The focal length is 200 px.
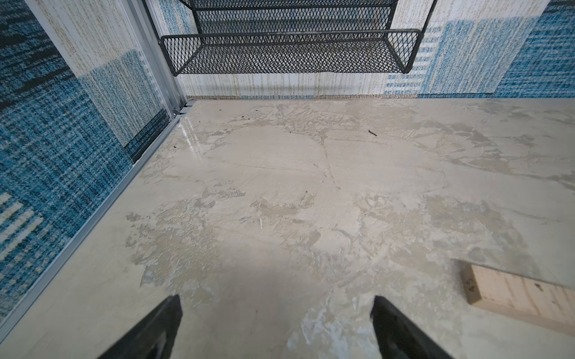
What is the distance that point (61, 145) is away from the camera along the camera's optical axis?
25.7cm

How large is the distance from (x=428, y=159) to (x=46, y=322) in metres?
0.414

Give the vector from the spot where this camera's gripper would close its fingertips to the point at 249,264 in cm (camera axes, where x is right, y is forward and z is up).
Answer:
(-2.3, 9.0, -2.7)

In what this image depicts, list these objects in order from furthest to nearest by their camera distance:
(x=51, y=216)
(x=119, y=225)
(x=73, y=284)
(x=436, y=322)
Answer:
(x=51, y=216)
(x=119, y=225)
(x=73, y=284)
(x=436, y=322)

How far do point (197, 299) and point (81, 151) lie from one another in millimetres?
268

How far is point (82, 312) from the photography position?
0.166m

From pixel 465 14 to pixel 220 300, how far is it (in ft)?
1.641

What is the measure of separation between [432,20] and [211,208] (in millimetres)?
433

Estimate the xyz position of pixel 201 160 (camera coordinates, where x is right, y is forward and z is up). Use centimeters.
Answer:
(-10.7, 28.9, 1.8)

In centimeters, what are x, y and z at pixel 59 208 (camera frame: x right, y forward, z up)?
(-27.8, 25.8, -4.2)

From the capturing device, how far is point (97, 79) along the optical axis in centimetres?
29.8

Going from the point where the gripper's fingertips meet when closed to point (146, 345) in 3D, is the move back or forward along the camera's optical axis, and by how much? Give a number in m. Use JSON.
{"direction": "back", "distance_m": 0.025}

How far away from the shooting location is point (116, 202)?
245 mm

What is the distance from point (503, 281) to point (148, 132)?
515 mm

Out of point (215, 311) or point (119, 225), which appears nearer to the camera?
point (215, 311)

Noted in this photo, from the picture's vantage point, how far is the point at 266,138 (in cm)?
31.4

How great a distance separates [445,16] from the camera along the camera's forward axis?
319 millimetres

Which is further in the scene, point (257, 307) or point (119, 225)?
point (119, 225)

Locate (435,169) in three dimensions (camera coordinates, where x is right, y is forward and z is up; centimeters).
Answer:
(19.5, 24.6, 0.4)

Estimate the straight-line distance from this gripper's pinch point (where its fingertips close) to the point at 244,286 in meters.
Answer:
0.090

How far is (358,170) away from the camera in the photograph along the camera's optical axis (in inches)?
9.99

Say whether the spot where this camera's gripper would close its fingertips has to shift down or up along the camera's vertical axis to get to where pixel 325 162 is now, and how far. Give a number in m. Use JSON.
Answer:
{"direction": "up", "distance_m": 0.065}

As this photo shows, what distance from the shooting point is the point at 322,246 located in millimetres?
190

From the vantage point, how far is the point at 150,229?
0.709ft

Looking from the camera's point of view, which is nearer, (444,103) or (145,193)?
(145,193)

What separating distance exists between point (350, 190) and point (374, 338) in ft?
0.428

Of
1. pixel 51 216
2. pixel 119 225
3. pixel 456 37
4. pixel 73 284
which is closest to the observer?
pixel 73 284
